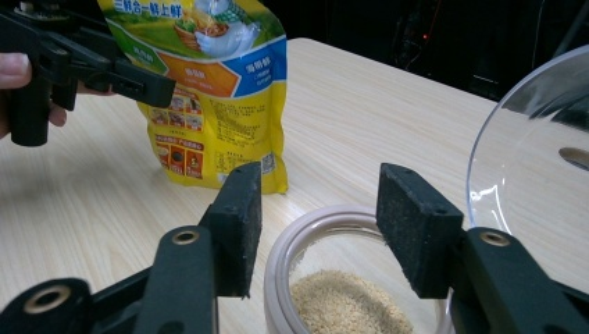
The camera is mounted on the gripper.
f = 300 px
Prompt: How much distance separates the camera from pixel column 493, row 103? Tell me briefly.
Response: Somewhere near 46.8 cm.

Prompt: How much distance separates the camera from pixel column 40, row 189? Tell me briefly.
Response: Somewhere near 27.9 cm.

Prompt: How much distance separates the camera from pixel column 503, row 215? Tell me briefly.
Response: Somewhere near 12.4 cm.

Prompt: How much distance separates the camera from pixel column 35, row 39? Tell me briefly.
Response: Somewhere near 19.5 cm.

